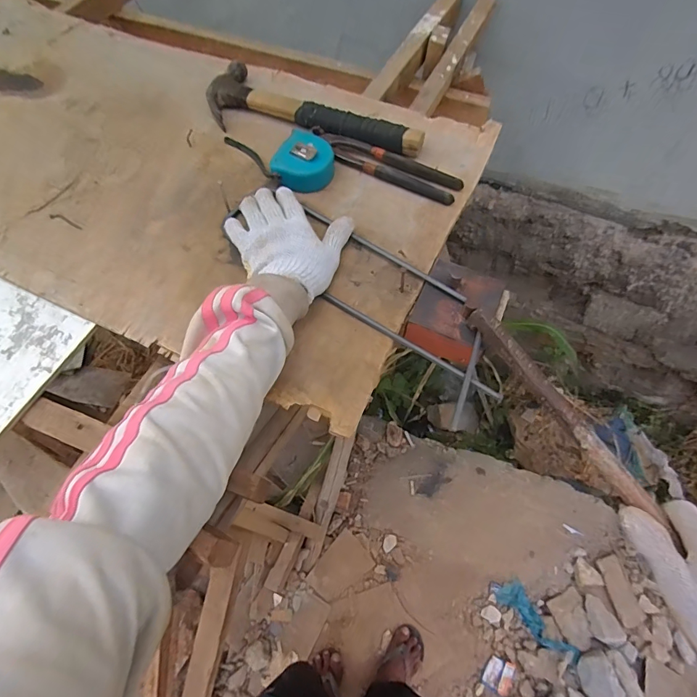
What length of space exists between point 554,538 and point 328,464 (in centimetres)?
73.1

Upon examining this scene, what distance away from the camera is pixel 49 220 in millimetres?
537

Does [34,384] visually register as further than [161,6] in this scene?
No

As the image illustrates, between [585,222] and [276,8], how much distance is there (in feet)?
3.65

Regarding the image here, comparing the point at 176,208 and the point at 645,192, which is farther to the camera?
the point at 645,192

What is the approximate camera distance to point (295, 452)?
137.0 cm

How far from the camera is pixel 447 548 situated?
4.177 feet

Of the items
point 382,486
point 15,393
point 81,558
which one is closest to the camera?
point 81,558

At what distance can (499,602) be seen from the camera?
3.962 ft

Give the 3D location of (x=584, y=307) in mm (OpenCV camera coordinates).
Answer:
(849, -148, 1502)

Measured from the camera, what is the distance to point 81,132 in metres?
0.61

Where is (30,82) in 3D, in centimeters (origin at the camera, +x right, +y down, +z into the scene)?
(-52.5, -43.8, 68.8)

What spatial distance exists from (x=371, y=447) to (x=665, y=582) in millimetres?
1073

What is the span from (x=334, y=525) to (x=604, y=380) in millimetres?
1278

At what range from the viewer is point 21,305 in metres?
0.49

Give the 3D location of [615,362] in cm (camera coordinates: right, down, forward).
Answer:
(106.5, 5.8, 166.8)

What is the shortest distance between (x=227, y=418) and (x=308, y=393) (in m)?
0.13

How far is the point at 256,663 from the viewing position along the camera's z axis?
112.5cm

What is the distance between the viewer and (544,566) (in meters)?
1.24

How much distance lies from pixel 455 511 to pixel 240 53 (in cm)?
139.0

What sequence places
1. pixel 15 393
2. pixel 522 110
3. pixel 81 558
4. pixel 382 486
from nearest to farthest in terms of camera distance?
pixel 81 558, pixel 15 393, pixel 522 110, pixel 382 486

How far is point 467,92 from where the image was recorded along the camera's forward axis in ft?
2.88

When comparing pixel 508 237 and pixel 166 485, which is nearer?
pixel 166 485
